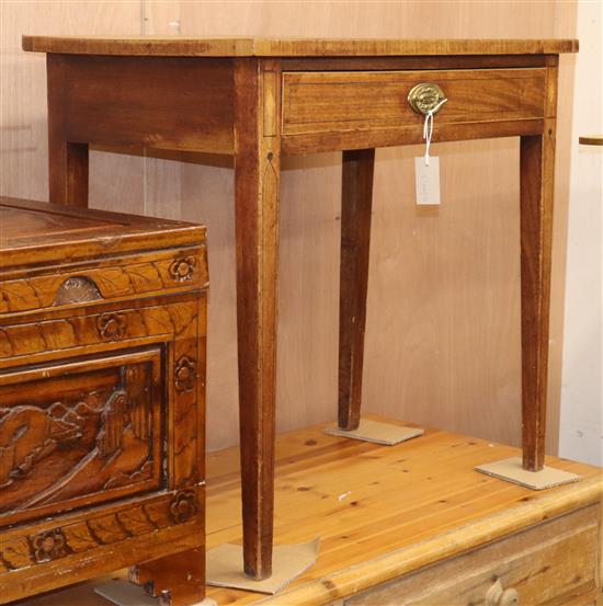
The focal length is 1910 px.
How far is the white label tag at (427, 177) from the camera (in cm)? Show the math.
Edge pixels: (430, 156), (431, 205)
Real size ≈ 8.2 cm
Size in the image = √((431 − 430)² + (205 − 156)²) = 49 px
Distance from the camera = focal length × real size / size in the image = 1910 × 8.2 / 49 = 319.6 cm
